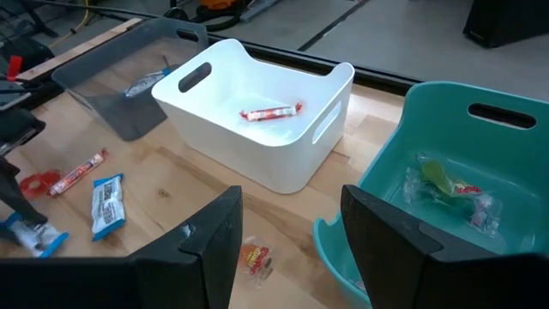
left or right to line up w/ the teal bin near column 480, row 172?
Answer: right
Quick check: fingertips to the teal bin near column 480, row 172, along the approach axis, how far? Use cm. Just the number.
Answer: 14.3
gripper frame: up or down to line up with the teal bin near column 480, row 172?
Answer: down
